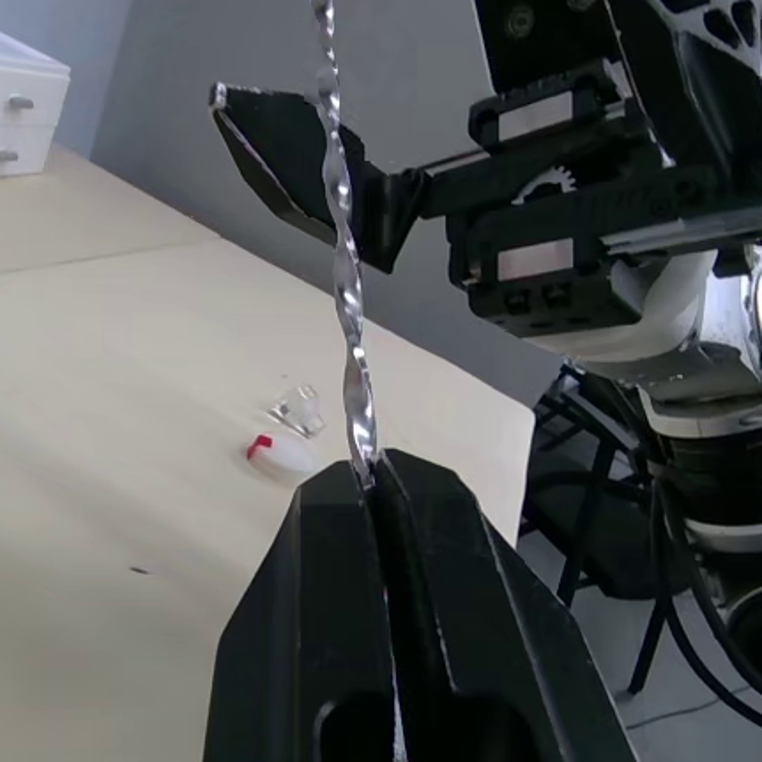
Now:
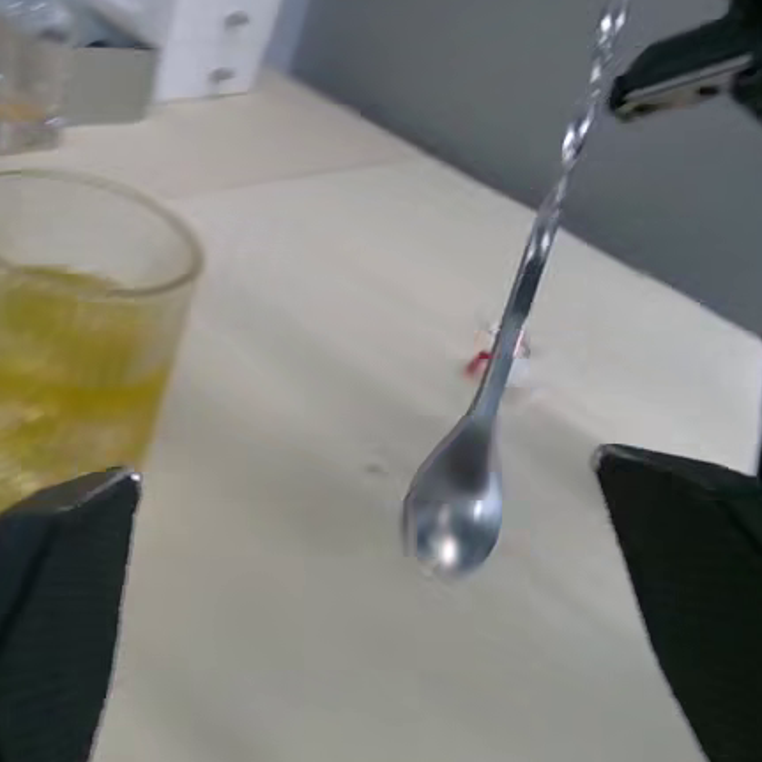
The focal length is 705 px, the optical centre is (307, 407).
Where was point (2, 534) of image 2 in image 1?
on the gripper
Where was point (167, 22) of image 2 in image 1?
out of view
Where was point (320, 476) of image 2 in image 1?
[78, 583]
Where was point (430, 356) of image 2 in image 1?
[210, 444]
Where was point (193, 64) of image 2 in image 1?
out of view
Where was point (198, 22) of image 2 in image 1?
out of view
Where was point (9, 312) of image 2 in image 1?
out of view
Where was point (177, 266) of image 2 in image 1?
out of view
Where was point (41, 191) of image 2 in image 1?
out of view
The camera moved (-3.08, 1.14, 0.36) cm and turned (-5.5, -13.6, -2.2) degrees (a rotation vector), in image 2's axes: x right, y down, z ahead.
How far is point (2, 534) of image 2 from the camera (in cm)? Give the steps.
Same point in image 1: it moves with the camera, so can't triangulate
Depth by eye ≈ 7.1 cm
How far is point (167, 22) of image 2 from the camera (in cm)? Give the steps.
Same point in image 1: out of view, so can't triangulate
Depth by eye ≈ 54.5 cm
